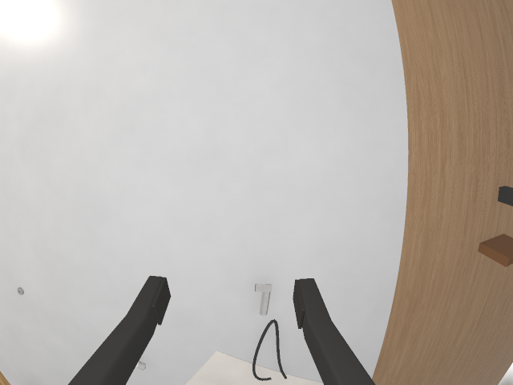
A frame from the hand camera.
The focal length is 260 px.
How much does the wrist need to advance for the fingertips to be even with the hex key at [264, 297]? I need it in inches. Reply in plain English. Along where the gripper points, the separation between its tips and the hex key at [264, 297] is 4.1 in.
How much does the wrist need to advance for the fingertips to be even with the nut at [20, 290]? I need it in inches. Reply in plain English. Along where the gripper points, the separation between its tips and the nut at [20, 290] is 3.1 in.
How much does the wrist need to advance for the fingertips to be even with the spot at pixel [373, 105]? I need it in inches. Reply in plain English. Along where the gripper points, the separation between its tips and the spot at pixel [373, 105] is 5.9 in.
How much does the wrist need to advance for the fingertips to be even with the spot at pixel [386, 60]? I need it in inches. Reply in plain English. Along where the gripper points, the separation between its tips and the spot at pixel [386, 60] is 6.3 in.
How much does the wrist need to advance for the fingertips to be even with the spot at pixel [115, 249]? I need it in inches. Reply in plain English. Along where the gripper points, the separation between its tips and the spot at pixel [115, 249] is 4.3 in.
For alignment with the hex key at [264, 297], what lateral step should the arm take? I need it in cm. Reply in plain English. In the left-right direction, the hex key at [264, 297] is displaced from the claw by 2.3 cm to the right.
